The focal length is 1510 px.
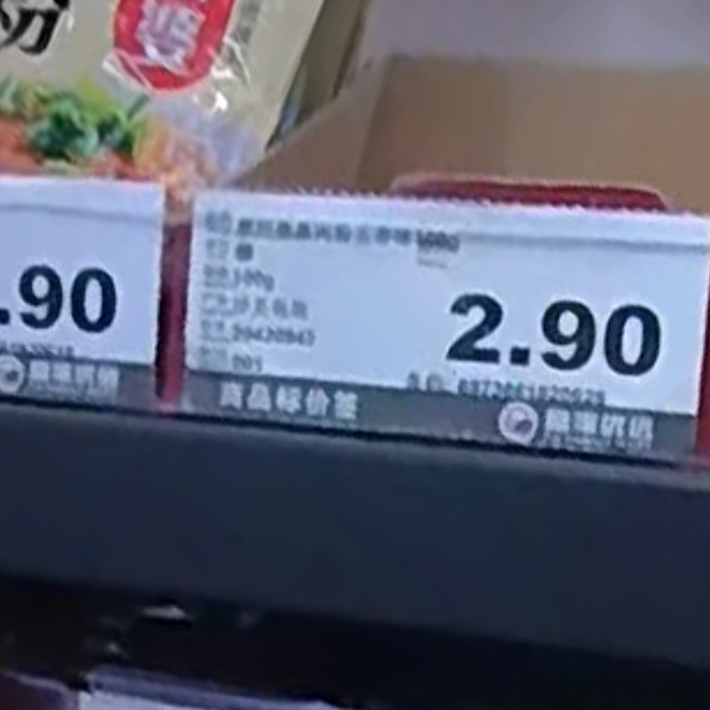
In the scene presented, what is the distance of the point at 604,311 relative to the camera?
25.3 cm

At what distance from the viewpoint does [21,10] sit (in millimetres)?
361

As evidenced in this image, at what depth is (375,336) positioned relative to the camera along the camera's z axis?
263 millimetres

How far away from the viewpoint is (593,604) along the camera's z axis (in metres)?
0.231

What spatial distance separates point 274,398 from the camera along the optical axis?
269 mm

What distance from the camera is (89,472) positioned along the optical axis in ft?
0.827

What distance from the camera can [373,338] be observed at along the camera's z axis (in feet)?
0.864

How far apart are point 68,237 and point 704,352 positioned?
0.115 metres

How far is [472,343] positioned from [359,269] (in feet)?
0.078

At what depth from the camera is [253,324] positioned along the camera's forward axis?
270 mm

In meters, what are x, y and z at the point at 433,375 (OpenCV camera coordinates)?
(0.014, 0.004, 0.260)

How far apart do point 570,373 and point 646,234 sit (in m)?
0.026

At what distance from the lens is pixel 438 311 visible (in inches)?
10.21

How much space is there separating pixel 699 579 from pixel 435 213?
0.076 m

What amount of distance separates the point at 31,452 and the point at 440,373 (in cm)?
7.2

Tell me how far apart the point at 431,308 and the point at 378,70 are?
0.187 m

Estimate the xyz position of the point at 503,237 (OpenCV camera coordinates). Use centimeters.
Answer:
(2.5, -2.0, 25.8)

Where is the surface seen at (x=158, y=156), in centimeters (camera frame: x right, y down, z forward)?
(-4.5, -4.5, 34.6)
